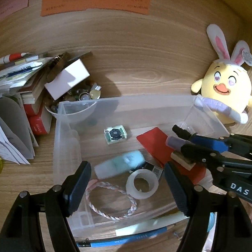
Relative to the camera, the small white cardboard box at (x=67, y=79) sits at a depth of 7 in.
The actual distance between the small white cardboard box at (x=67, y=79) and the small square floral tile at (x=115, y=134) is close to 5 in.
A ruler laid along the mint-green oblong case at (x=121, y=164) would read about 3 in.
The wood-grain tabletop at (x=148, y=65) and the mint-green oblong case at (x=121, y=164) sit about 9 in from each other.
